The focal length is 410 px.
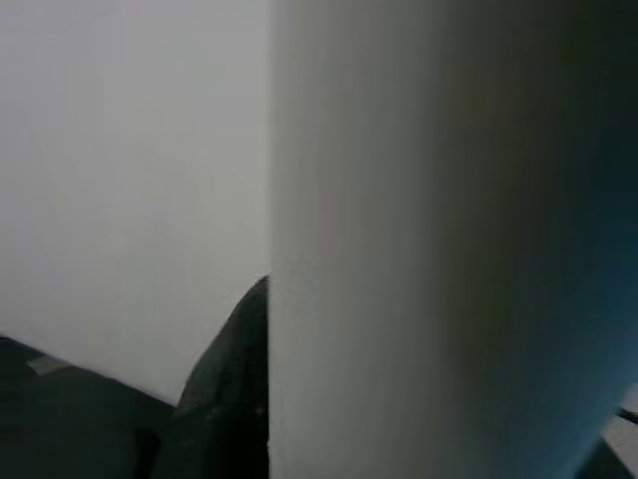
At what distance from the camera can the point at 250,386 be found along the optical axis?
66 mm

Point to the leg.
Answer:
(449, 240)
